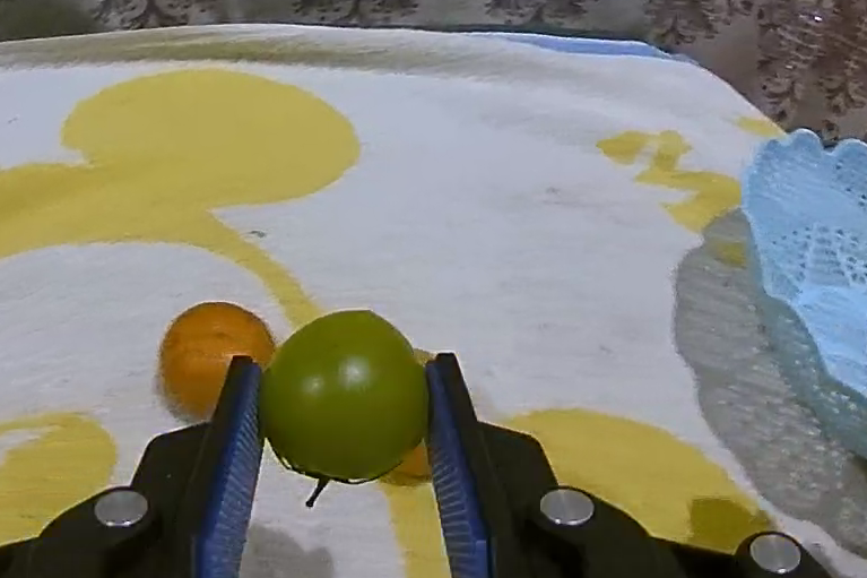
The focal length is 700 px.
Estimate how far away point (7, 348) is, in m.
0.228
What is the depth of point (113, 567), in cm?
7.0
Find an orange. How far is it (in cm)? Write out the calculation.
Pixel: (202, 337)
Edge pixels: (164, 392), (253, 313)
Size in the image = sqrt((253 - 164)**2 + (392 - 313)**2) = 119 px
Real size ~ 3.9 cm
Distance = focal length * real size / size in the image = 700 * 3.9 / 119 = 22.9 cm
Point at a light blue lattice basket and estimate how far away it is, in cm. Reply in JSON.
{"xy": [849, 230], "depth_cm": 29.9}
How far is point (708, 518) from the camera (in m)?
0.196
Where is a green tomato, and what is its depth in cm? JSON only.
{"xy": [340, 408], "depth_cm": 10.7}
